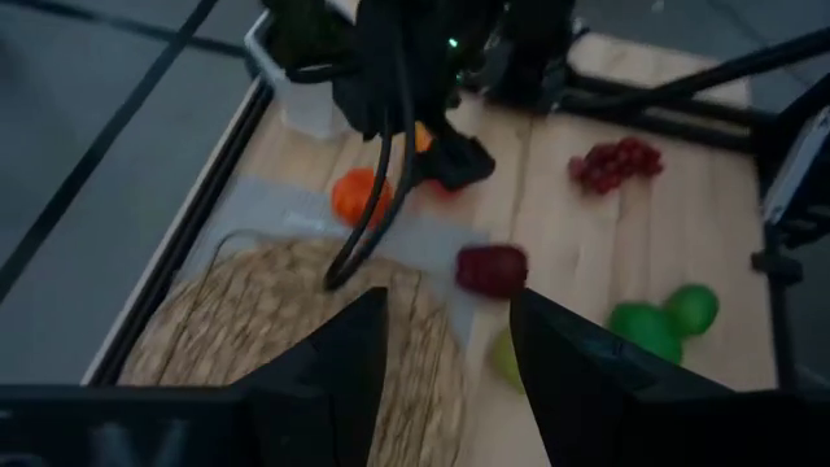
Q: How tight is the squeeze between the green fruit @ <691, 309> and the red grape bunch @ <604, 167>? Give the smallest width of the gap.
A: About 0.150m.
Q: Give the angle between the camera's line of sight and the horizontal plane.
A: About 65°.
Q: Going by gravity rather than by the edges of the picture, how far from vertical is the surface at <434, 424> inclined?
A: About 89°.
